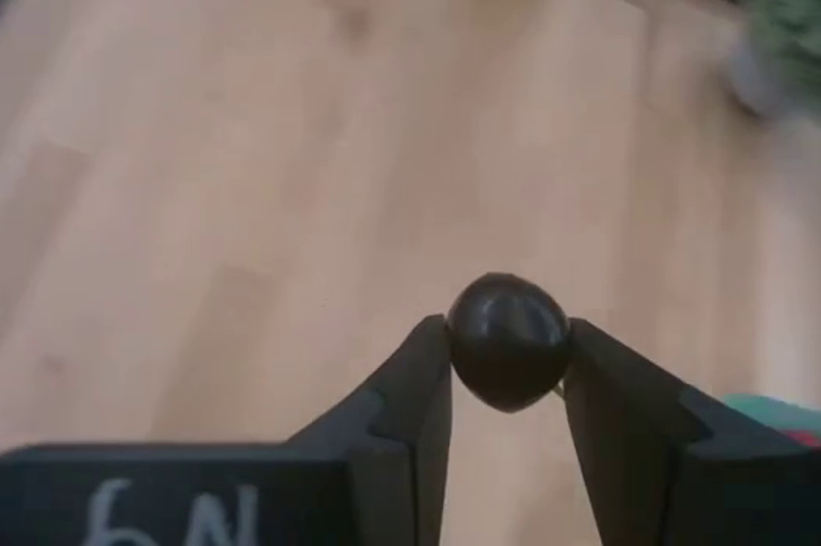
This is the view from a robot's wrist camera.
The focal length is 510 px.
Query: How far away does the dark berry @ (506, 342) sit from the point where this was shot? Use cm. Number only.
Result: 9.4
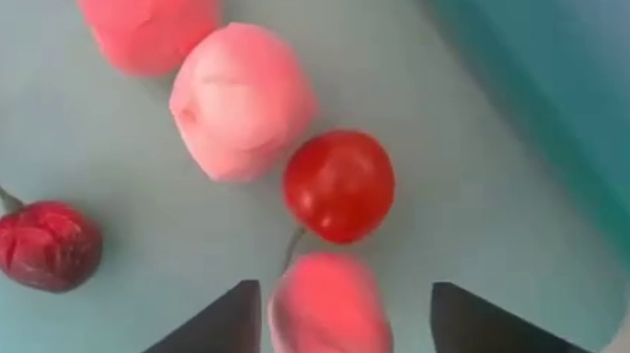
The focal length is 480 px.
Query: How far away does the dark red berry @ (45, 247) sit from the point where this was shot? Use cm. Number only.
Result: 11.2
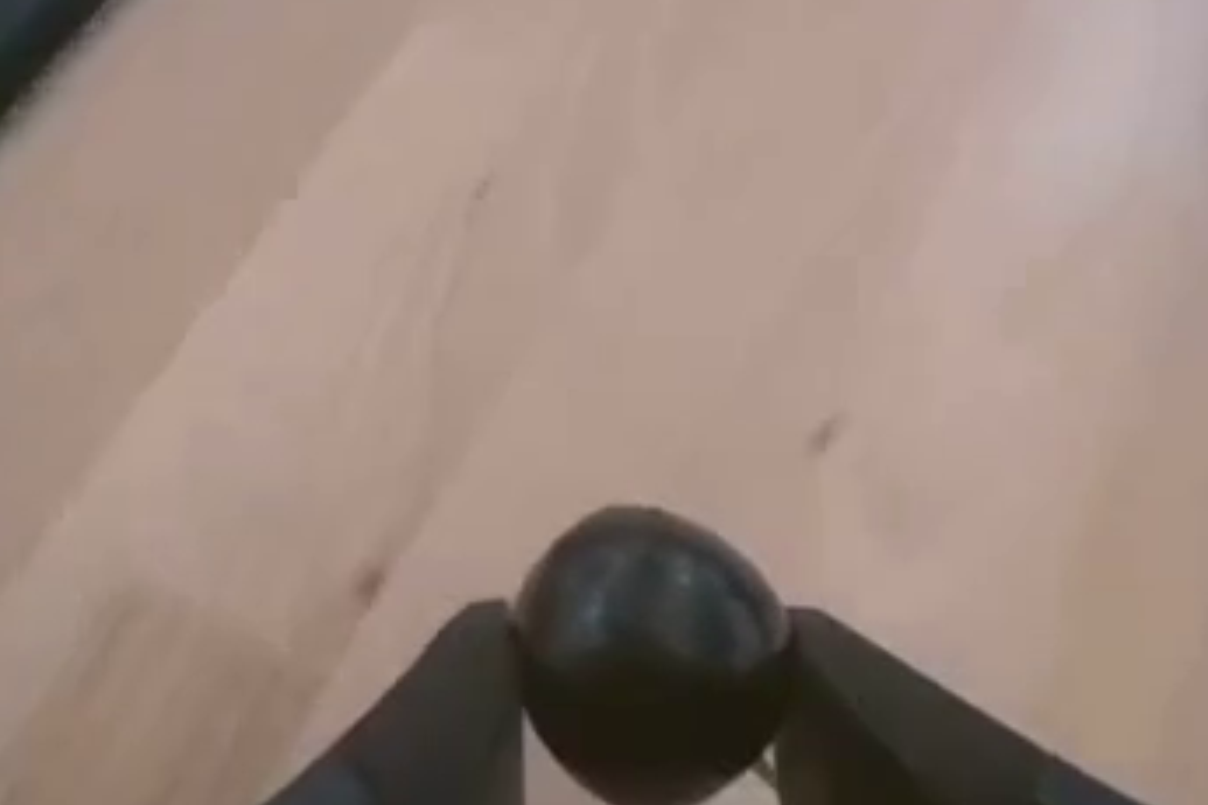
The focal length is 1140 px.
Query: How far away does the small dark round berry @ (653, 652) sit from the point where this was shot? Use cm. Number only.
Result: 9.1
